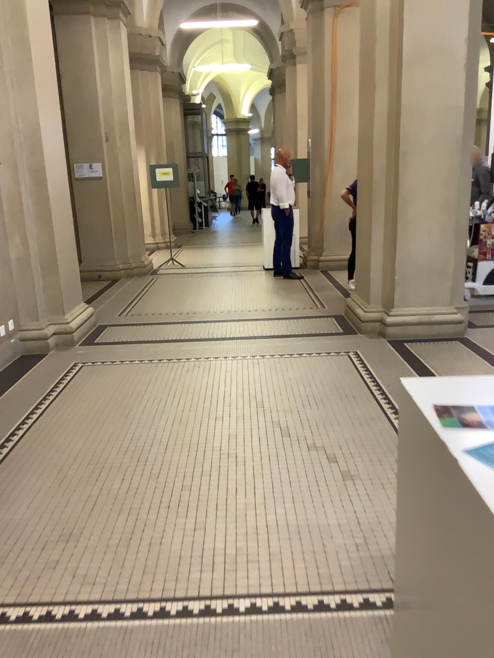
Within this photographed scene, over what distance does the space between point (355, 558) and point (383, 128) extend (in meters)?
3.74

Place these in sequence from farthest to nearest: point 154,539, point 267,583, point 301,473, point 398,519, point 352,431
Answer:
point 352,431
point 301,473
point 154,539
point 267,583
point 398,519

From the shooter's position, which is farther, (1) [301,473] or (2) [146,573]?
(1) [301,473]

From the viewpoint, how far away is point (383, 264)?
16.3 feet

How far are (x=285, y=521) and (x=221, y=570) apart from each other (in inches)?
15.9

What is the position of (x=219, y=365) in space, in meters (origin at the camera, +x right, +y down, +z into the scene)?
(-0.22, 0.36, 4.49)

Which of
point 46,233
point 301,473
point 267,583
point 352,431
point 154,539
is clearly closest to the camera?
point 267,583

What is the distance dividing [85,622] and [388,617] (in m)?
1.02

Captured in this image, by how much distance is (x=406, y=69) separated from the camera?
4539 millimetres

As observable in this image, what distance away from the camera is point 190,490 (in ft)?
8.69

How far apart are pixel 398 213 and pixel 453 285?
2.76 ft

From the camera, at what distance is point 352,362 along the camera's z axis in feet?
14.4

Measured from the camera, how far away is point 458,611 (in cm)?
88

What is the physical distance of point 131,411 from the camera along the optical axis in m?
3.62

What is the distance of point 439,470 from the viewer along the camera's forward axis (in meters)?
0.97

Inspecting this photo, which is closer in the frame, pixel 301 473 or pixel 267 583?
pixel 267 583

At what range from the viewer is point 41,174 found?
483 cm

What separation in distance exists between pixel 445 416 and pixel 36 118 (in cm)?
473

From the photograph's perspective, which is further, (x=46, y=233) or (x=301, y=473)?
(x=46, y=233)

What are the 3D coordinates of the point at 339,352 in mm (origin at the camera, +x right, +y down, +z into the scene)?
(799, 259, 4664)

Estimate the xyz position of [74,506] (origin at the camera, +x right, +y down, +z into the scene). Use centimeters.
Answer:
(-80, 86, 256)

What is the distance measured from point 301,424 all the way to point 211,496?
36.5 inches

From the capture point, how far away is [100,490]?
268cm
